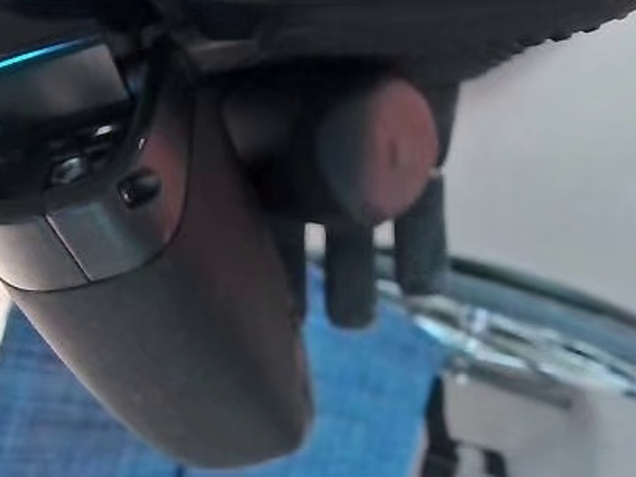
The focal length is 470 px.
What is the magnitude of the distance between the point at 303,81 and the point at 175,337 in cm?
4.9

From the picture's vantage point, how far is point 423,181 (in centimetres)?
9.5

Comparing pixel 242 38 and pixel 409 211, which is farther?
pixel 409 211

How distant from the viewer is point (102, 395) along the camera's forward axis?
0.077 m

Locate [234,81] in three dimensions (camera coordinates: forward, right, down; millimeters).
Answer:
(86, -16, -29)

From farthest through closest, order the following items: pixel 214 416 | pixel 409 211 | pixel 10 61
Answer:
pixel 409 211, pixel 214 416, pixel 10 61

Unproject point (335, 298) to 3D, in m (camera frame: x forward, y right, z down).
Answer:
(0.129, 0.005, 0.016)

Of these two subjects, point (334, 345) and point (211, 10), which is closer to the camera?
point (211, 10)

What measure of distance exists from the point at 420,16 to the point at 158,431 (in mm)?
77

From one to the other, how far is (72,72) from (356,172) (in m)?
0.048

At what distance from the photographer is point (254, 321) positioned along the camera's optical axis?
8.0cm

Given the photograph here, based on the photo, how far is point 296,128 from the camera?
84 mm

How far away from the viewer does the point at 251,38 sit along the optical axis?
0.216 ft

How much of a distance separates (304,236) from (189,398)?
0.139ft

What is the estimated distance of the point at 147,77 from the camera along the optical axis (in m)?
0.064

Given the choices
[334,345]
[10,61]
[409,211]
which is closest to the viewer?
[10,61]

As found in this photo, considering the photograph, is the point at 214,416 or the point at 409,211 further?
the point at 409,211

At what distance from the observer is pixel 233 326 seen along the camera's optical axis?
0.076 meters

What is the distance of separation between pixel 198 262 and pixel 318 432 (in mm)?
266

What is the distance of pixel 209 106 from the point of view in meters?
0.075

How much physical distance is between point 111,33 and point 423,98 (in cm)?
5.7

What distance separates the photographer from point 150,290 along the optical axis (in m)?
0.066

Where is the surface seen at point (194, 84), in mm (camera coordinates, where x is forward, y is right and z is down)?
(71, -19, -24)
